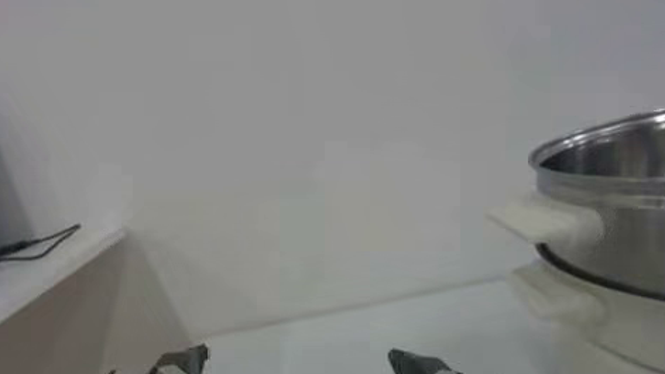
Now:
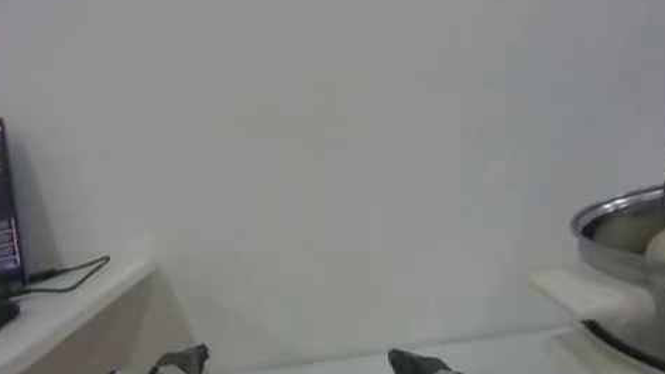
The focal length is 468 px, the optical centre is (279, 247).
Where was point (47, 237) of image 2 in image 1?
[15, 208]
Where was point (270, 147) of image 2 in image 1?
[237, 105]
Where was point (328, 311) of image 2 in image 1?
[303, 269]
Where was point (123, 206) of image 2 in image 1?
[91, 173]
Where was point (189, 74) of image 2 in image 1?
[150, 32]
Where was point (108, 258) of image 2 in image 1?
[78, 227]
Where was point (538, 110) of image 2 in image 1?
[504, 56]
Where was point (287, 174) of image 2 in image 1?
[255, 132]
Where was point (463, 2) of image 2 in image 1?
out of view
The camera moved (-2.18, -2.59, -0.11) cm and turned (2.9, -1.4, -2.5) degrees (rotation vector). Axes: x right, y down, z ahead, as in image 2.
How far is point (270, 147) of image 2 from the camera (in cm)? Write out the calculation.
Same point in image 1: (237, 105)
Lens distortion: small
With the camera's turn undone = (237, 105) rotated by (-2.9, 1.4, 2.5) degrees = (255, 129)
Shift in y = 129 - 147 = -18 px
Pixels from centre = 129 - 247 = -118 px
Depth = (focal length * move down - pixels from centre * move ahead) / shift = (468 * (-2.59) - (-118) * (-0.11)) / (-18) = (-1212.12 - 12.98) / (-18) = -1225.1 / (-18) = 68.1 cm
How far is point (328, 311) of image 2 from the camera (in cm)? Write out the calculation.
Same point in image 1: (303, 269)
Lens distortion: small
With the camera's turn undone = (303, 269) rotated by (-2.9, 1.4, 2.5) degrees = (313, 294)
Shift in y = 294 - 311 = -17 px
Pixels from centre = 294 - 247 = 47 px
Depth = (focal length * move down - pixels from centre * move ahead) / shift = (468 * (-2.59) - 47 * (-0.11)) / (-17) = (-1212.12 - (-5.17)) / (-17) = -1206.95 / (-17) = 71.0 cm
